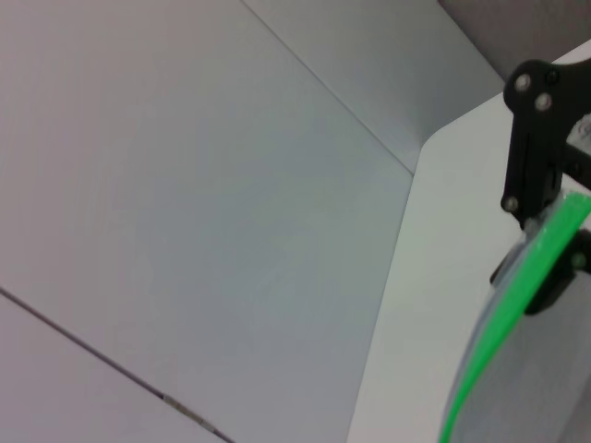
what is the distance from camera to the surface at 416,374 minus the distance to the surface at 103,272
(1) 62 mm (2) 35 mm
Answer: 1
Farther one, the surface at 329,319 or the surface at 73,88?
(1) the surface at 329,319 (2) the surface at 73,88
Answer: 1
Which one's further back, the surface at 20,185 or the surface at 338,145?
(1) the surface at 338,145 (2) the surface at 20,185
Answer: 1
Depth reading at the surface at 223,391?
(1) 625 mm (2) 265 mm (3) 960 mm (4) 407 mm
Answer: 4
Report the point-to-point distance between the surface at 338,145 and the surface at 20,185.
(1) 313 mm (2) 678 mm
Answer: 1
